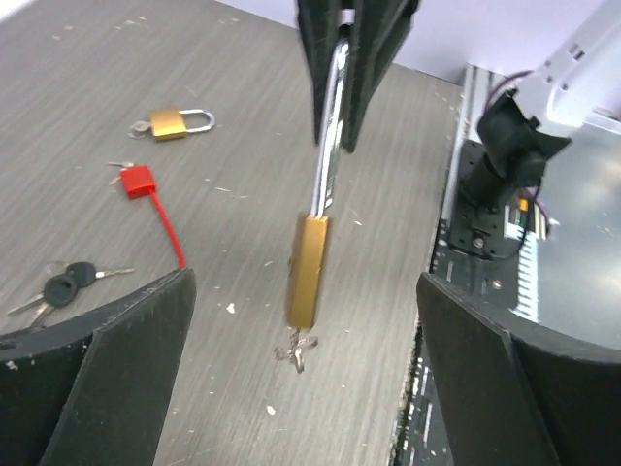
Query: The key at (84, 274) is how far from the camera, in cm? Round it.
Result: 38 cm
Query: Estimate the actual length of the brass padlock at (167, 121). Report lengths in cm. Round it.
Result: 8 cm
